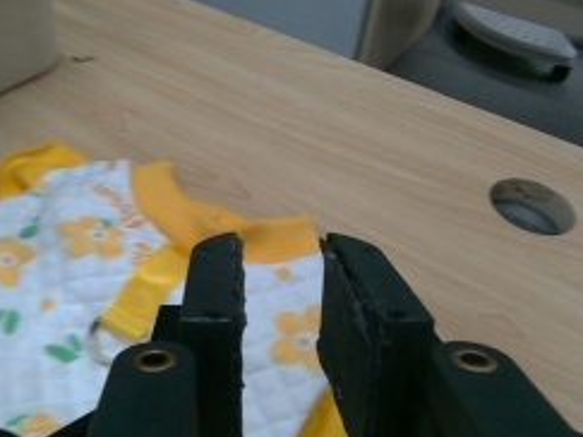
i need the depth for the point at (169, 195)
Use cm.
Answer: approx. 26.7 cm
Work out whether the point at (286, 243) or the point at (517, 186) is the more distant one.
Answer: the point at (517, 186)
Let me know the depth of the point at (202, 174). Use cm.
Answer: approx. 30.9 cm
